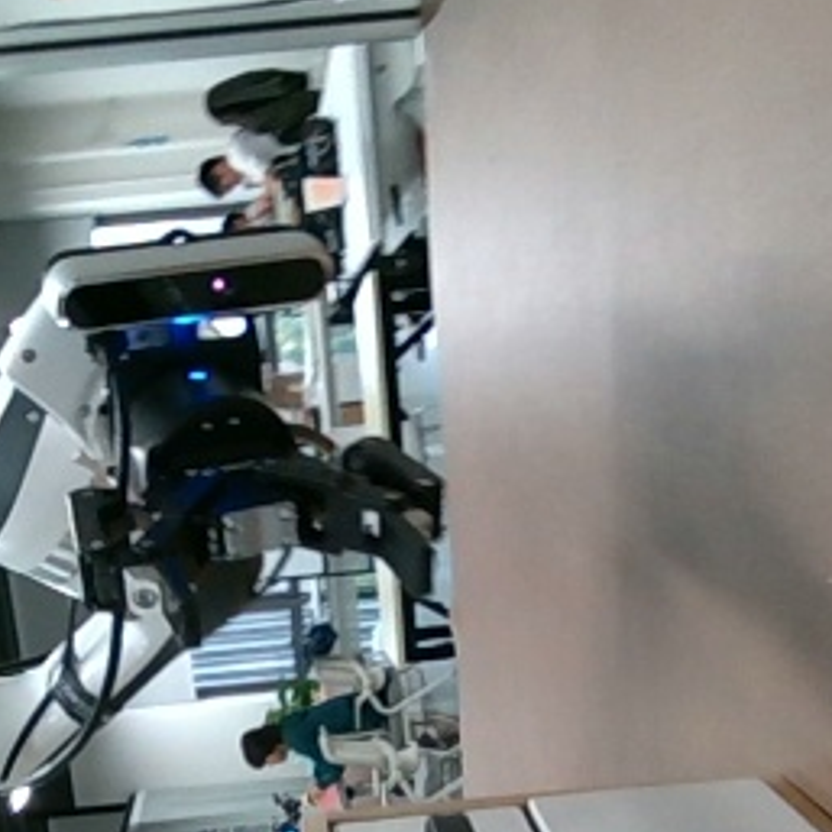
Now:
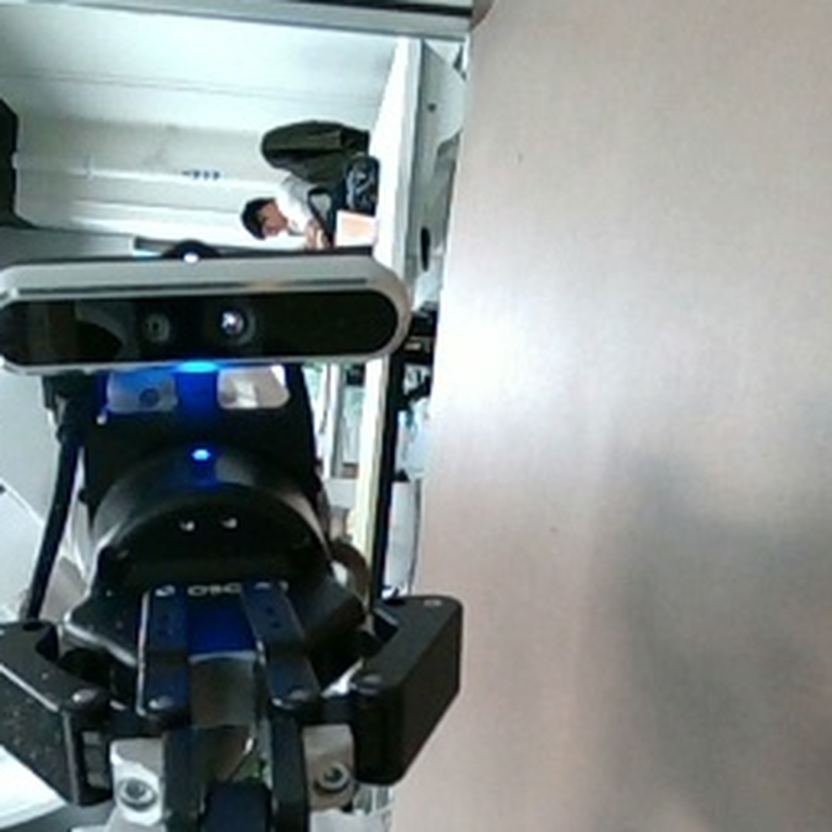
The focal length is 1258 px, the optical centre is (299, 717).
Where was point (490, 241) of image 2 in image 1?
[469, 230]
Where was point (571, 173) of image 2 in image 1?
[536, 189]
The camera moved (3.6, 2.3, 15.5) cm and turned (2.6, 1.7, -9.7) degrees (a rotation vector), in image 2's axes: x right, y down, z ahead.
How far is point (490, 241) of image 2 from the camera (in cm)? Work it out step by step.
Match in image 1: (469, 230)
Lens distortion: small
With the camera's turn undone = (469, 230) rotated by (-2.6, -1.7, 9.7) degrees = (502, 328)
Parallax in y = 328 − 241 = 87 px
Pixels from centre = 328 − 717 = -389 px
Depth = (focal length × move down − pixels from centre × move ahead) ÷ parallax = (1258 × 2.3 − (-389) × 15.5) ÷ 87 = (2893.4 − (-6029.5)) ÷ 87 = 8922.9 ÷ 87 = 102.6 cm
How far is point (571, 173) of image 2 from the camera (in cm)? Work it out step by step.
Match in image 1: (536, 189)
Lens distortion: small
With the camera's turn undone = (536, 189) rotated by (-2.6, -1.7, 9.7) degrees = (573, 301)
Parallax in y = 301 − 173 = 128 px
Pixels from centre = 301 − 717 = -416 px
Depth = (focal length × move down − pixels from centre × move ahead) ÷ parallax = (1258 × 2.3 − (-416) × 15.5) ÷ 128 = (2893.4 − (-6448)) ÷ 128 = 9341.4 ÷ 128 = 73.0 cm
